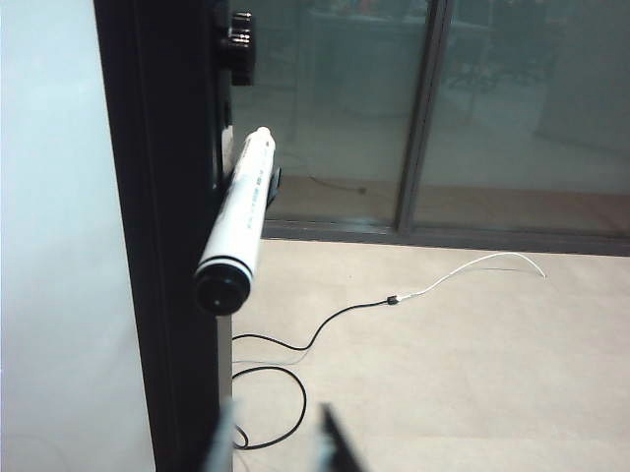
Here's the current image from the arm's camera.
Depth comparison between the spot at (307,69) and the white marker pen: which is farther? Answer 'n/a' if you can't see it. spot at (307,69)
Tell me the distance from the camera to the spot at (609,71). Report lengths in feet. 4.7
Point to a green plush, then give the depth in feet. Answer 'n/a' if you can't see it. n/a
Determine whether the spot at (614,110) is located at a distance greater than 2.6 feet from the camera. Return a boolean. True
